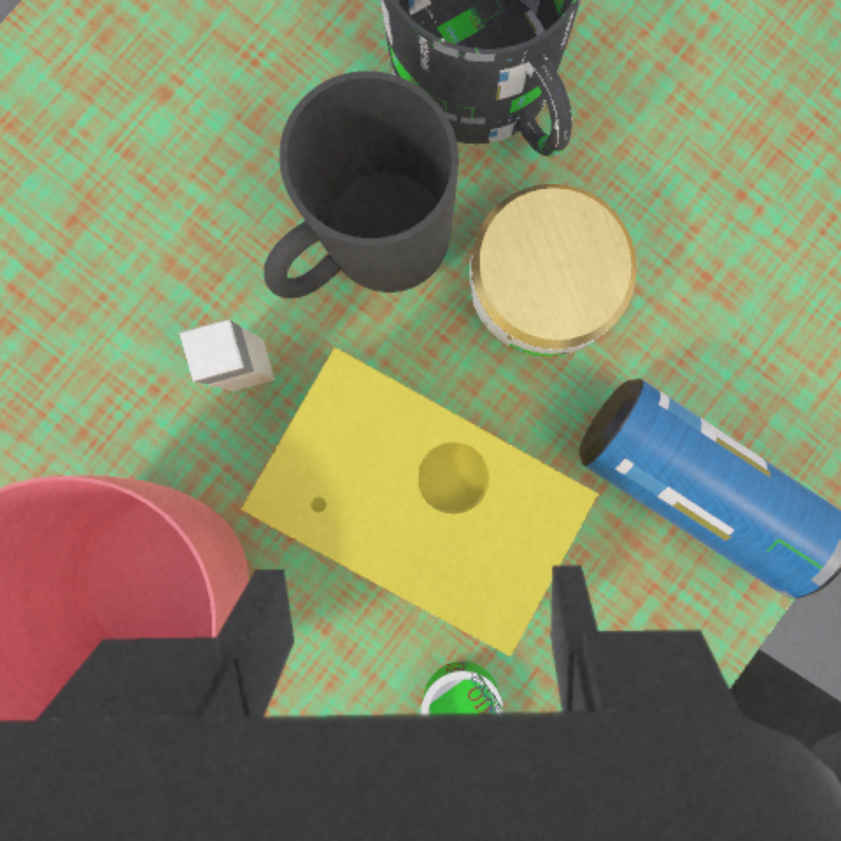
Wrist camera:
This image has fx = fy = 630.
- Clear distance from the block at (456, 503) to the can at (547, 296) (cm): 4.9
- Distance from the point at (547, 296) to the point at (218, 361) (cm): 15.9
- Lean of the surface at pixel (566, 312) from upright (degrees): 90
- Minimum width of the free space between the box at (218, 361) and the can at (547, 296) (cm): 11.4
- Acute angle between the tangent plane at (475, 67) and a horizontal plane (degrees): 90
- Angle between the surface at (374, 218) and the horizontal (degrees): 0
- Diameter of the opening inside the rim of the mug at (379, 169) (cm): 6.7
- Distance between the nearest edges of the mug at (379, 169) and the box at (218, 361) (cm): 2.2
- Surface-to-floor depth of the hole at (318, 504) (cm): 0.4
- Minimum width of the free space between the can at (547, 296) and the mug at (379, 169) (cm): 1.3
